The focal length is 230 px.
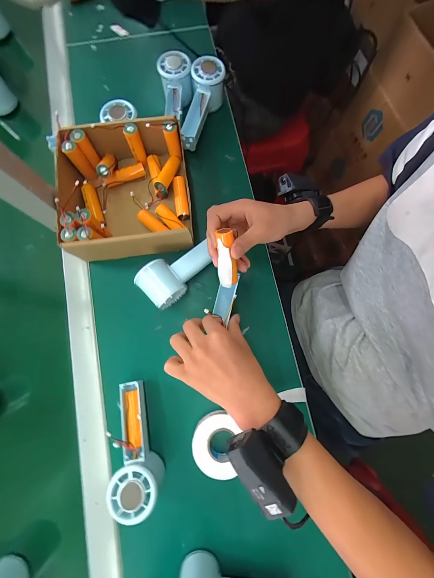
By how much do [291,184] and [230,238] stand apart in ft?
0.48

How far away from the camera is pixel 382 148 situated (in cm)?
58.9

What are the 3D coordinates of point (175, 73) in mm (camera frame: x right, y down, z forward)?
(-69, -364, 393)

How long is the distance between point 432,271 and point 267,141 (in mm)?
555

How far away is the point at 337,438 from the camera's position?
0.41 m

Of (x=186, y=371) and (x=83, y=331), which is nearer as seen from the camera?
(x=186, y=371)

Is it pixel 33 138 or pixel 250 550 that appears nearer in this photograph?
pixel 250 550

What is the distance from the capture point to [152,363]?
360 mm

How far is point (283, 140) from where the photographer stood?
25.74 inches

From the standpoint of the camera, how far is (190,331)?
286 millimetres

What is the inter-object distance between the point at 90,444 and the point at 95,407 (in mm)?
50

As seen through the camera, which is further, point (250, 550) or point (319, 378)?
point (319, 378)

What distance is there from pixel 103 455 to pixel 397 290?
0.47m

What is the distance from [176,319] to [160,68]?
0.43 m

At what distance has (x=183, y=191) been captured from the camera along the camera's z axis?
395 millimetres

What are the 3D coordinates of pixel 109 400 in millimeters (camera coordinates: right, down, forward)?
(-155, 162, 336)

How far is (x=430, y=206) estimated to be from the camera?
0.820ft

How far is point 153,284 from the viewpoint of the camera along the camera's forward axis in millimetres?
325

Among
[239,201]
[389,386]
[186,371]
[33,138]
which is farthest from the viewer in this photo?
[33,138]

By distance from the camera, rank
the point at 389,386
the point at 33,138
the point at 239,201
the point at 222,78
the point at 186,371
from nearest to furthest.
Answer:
the point at 186,371 → the point at 239,201 → the point at 389,386 → the point at 222,78 → the point at 33,138

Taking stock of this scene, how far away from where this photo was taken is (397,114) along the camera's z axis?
517 millimetres

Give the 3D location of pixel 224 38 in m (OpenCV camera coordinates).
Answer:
(0.016, -0.506, 0.470)

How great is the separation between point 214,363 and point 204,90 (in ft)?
1.47
